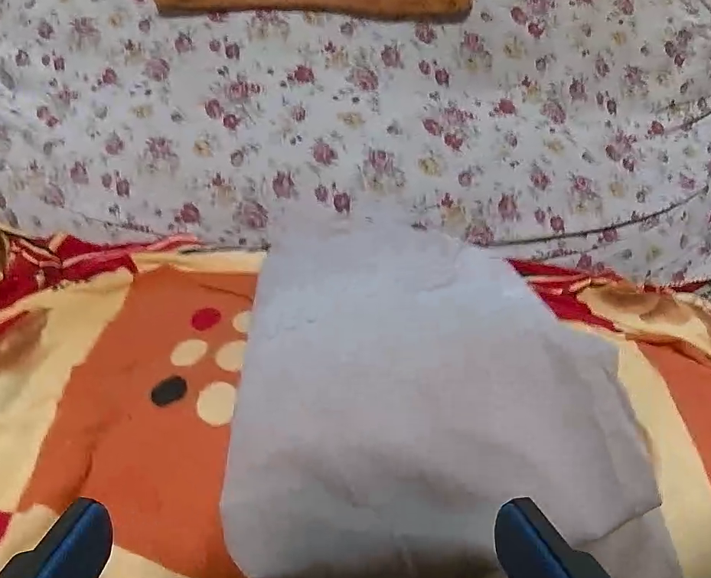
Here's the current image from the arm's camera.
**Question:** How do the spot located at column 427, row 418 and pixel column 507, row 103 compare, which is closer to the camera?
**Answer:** spot located at column 427, row 418

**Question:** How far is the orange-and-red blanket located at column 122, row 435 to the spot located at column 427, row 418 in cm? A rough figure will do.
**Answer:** 19

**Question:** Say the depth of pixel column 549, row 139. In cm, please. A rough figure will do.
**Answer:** 55

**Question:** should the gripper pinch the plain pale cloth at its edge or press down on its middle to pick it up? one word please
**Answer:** edge

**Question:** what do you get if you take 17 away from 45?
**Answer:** you get 28

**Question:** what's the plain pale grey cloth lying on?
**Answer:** it's lying on a colorful blanket with orange, cream and red areas.

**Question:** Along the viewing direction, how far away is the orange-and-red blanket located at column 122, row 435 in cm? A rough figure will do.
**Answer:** 26

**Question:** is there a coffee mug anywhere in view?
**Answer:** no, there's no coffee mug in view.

